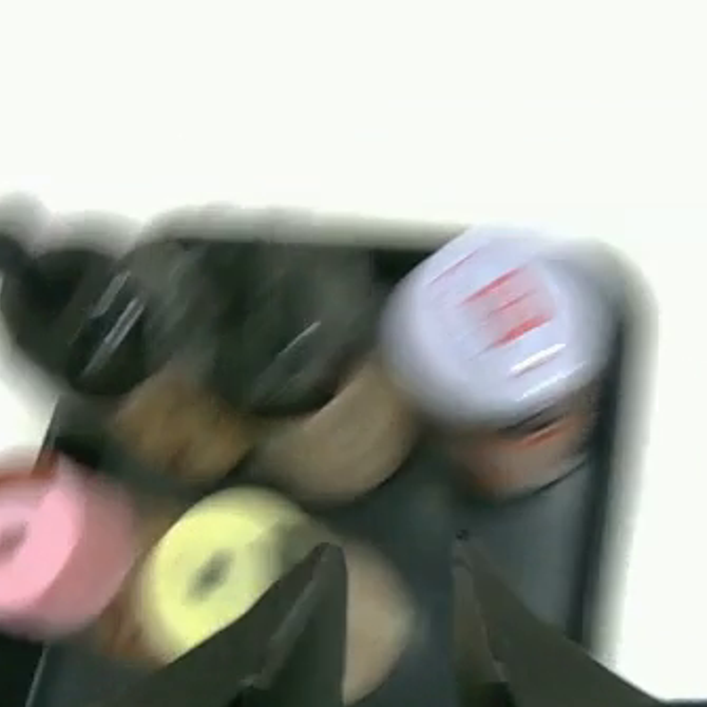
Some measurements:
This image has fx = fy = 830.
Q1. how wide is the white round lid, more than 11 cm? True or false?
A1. False

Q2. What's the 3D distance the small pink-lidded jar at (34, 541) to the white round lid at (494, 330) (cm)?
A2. ~15.0 cm

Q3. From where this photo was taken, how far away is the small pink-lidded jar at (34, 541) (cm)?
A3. ~24.3 cm

